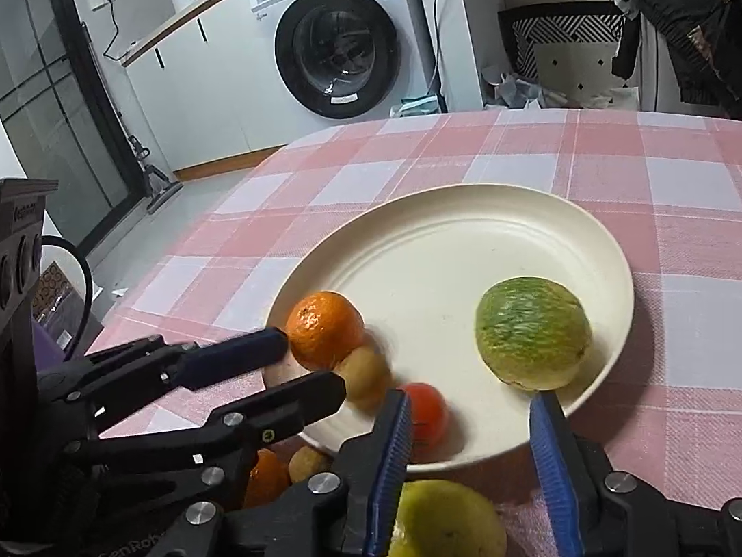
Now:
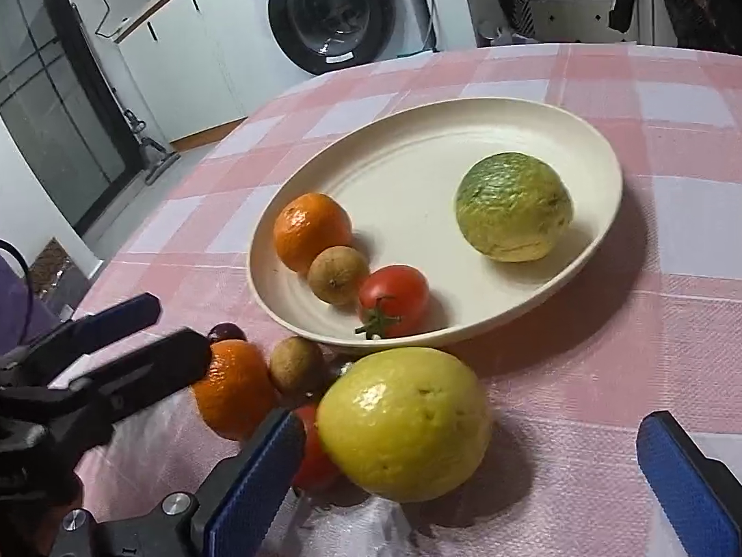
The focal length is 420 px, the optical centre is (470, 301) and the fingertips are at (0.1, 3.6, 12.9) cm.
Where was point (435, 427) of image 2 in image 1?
out of view
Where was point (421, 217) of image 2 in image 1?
[437, 318]
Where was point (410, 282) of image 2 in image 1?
[430, 404]
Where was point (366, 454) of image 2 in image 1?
out of view
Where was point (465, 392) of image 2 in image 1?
[485, 530]
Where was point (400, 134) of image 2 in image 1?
[411, 218]
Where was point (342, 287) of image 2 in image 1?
[359, 398]
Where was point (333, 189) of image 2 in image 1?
[344, 273]
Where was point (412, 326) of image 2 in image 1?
[432, 447]
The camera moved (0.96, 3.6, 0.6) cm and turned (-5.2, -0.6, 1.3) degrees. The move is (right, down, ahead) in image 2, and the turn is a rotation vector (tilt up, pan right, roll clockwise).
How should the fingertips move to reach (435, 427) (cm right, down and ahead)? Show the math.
Match in image 1: out of view, so can't triangulate
Depth ≈ 11.4 cm
Right of the camera = (x − centre x) × depth / focal length = (435 − 470) × 11.4 / 420 = -0.9 cm
Down from the camera = (y − centre y) × depth / focal length = (427 − 301) × 11.4 / 420 = 3.4 cm
From the fingertips = (right, down, depth) − fingertips = (-0.9, 3.4, 11.4) − (0.1, 3.6, 12.9) = (-1.0, -0.2, -1.5) cm
Would closing now pinch that exact spot? yes
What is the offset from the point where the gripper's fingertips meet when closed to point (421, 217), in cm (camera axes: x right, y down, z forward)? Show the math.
Match in image 1: (437, 318)
Lens distortion: small
Without the rotation = (437, 318) rotated by (5.2, 0.6, -1.3) degrees = (441, 281)
Parallax in y = 281 − 217 = 64 px
Pixels from centre = 281 − 301 = -20 px
Depth = (focal length × move down − pixels from centre × move ahead) / parallax = (420 × 3.6 − (-20) × 0.6) / 64 = (1512 − (-12)) / 64 = 1524 / 64 = 23.8 cm
Right of the camera = (x − centre x) × depth / focal length = (421 − 470) × 23.8 / 420 = -2.8 cm
Down from the camera = (y − centre y) × depth / focal length = (217 − 301) × 23.8 / 420 = -4.8 cm
From the fingertips = (right, down, depth) − fingertips = (-2.8, -4.8, 23.8) − (0.1, 3.6, 12.9) = (-2.9, -8.4, 10.9) cm
Would closing now pinch that exact spot? no
